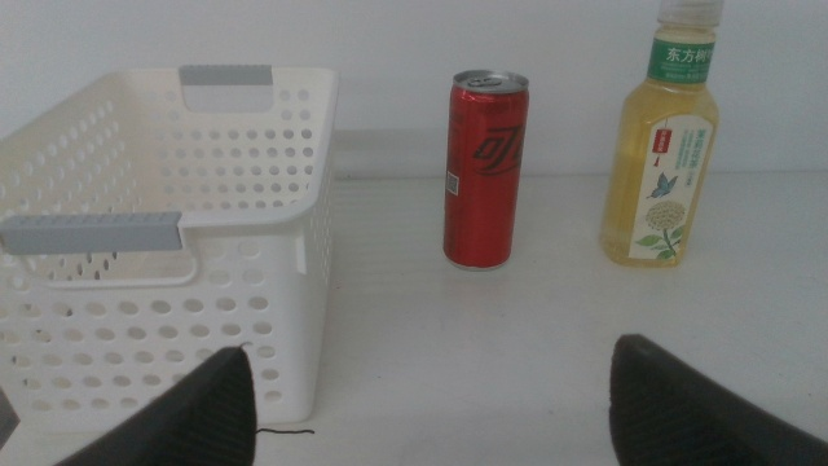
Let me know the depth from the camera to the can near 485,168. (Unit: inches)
Measured from the camera, the can near 485,168 is 16.3 inches away.
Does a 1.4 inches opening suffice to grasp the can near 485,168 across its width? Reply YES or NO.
NO
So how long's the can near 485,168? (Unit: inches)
The estimate for the length of the can near 485,168 is 5.9 inches.
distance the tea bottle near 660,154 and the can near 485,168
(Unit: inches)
The distance from the tea bottle near 660,154 to the can near 485,168 is 5.0 inches.
